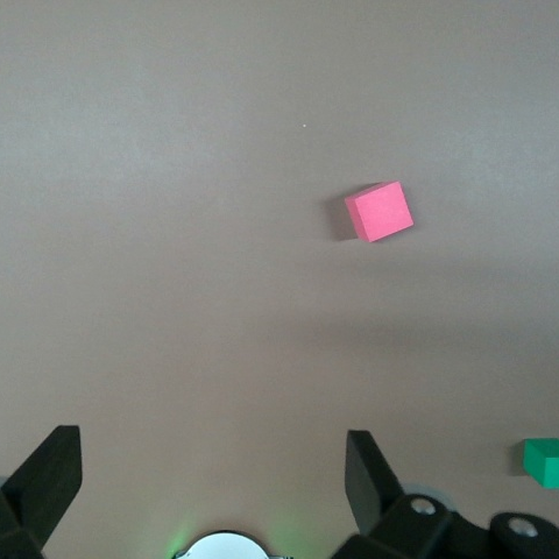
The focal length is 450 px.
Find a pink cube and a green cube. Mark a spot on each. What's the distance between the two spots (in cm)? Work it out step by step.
Pink cube: at (380, 212), depth ≈ 57.3 cm
Green cube: at (553, 465), depth ≈ 63.6 cm
Gap across the image ≈ 43.9 cm
Depth gap = 63.6 − 57.3 = 6.3 cm
Straight-line distance = √(gap across the image² + depth gap²) = √(43.9² + 6.3²) = 44.3 cm
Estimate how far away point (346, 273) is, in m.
0.641
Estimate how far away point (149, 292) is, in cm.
65.4
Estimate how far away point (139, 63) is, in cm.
59.4
